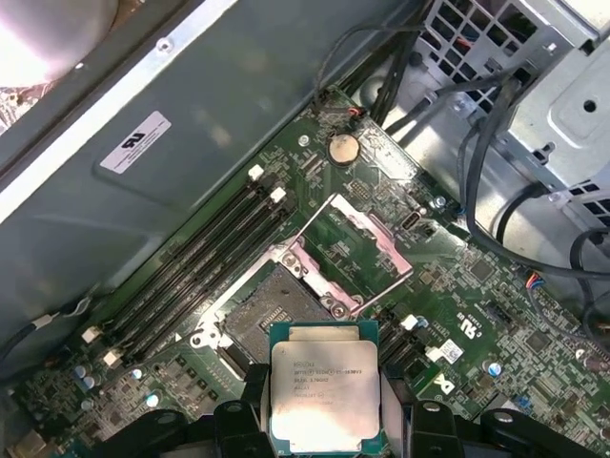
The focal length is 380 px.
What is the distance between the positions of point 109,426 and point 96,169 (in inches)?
7.59

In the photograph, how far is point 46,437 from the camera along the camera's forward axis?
0.747 ft

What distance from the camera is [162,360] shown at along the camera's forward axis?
0.822 ft

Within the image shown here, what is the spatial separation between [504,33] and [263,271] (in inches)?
7.76

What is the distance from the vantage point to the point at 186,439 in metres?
0.10

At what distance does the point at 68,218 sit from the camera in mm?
152

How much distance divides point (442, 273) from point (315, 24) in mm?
170

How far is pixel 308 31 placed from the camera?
0.596ft

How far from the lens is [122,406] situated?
24.9 centimetres

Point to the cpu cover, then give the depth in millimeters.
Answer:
(360,239), 254 millimeters

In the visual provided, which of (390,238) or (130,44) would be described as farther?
(390,238)

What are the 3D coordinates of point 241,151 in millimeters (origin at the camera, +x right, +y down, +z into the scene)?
(-39, -53, 243)

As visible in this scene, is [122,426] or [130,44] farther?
[122,426]

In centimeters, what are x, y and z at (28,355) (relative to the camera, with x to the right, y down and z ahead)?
(-16.6, 7.4, 22.6)

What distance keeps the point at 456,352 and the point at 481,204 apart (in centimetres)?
10.4

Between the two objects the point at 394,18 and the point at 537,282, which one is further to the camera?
the point at 394,18

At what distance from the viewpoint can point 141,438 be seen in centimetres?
9.7

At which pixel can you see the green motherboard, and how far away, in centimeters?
[477,315], 24.9 centimeters

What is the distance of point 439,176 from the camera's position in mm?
270
